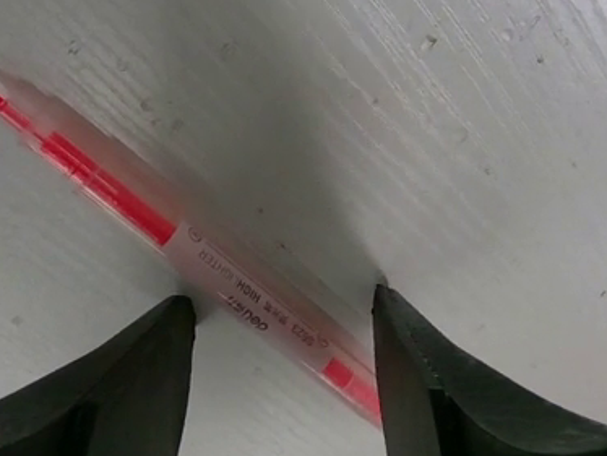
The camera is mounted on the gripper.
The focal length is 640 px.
Q: quick q: the spot at 473,299 under 33 cm from the cam?
A: Yes.
Q: quick q: the spot at 471,96 under 5 cm from the cam?
A: No.
Q: quick q: the spot at 116,80 under 8 cm from the cam?
A: No.
